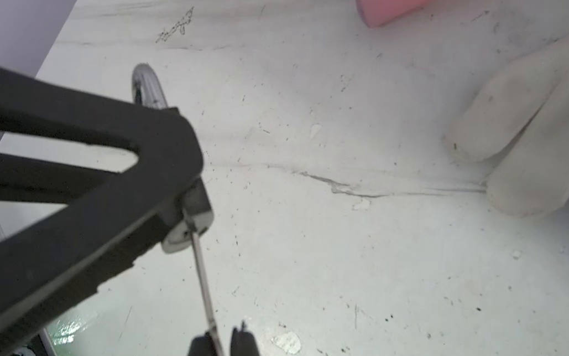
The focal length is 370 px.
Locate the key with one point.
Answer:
(203, 278)

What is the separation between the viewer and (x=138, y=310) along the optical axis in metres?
0.298

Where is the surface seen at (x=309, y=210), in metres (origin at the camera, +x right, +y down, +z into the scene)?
(0.014, 0.019, 0.257)

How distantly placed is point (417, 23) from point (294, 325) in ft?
0.640

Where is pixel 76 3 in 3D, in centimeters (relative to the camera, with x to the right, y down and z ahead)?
(-25.3, -19.9, 39.9)

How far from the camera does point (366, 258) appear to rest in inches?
9.46

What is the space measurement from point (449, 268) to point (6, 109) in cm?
22.0

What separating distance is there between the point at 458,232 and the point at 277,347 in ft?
0.414

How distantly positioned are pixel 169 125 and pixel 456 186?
18.7cm

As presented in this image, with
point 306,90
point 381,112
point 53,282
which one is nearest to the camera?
point 53,282

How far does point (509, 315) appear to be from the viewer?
213 mm

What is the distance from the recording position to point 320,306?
0.808 feet

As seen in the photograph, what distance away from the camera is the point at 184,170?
0.083 meters

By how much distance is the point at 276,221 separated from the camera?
265 millimetres

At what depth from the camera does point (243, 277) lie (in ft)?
0.880

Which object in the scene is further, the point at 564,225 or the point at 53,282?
the point at 564,225

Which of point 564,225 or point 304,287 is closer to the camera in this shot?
point 564,225

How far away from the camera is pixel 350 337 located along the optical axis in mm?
238
